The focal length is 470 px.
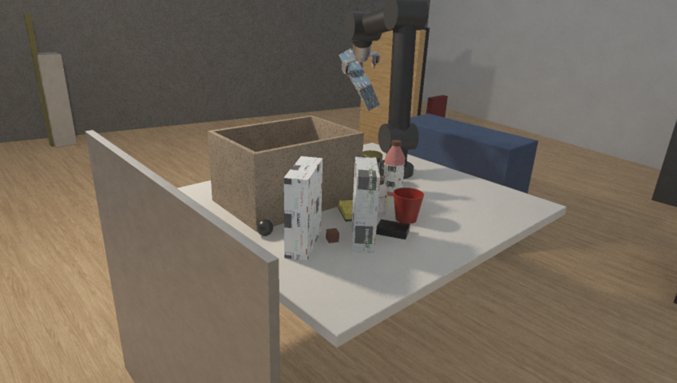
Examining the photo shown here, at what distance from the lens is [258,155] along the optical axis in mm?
1204

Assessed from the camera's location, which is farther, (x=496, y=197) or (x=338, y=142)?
(x=496, y=197)

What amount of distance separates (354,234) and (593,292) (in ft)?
5.084

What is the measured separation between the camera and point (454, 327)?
6.229ft

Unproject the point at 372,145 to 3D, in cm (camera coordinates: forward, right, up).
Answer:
(206.9, 14.8, 20.1)

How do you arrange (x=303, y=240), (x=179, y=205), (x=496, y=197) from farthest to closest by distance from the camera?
1. (x=496, y=197)
2. (x=303, y=240)
3. (x=179, y=205)

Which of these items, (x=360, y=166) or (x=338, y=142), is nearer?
(x=360, y=166)

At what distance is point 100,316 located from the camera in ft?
6.159

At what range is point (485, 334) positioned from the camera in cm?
186.5

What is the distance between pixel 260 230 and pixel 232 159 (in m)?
0.214

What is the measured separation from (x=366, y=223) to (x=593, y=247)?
6.387 ft

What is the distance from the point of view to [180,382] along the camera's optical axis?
1.182 m

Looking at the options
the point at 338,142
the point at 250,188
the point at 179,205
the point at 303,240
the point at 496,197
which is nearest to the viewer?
the point at 179,205

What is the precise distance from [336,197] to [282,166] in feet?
0.787

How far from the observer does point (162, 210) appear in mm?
993

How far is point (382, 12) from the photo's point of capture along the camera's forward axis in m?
1.602

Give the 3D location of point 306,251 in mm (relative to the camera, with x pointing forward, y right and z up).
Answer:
(1137, -76, -145)

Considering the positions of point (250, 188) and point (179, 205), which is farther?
point (250, 188)

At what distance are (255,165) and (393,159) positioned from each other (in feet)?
1.591

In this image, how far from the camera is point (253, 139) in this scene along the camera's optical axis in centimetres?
147.1

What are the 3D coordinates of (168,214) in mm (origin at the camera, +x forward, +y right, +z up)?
(970, -348, -47)

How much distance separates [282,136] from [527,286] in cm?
139.1

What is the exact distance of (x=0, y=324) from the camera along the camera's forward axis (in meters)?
1.810
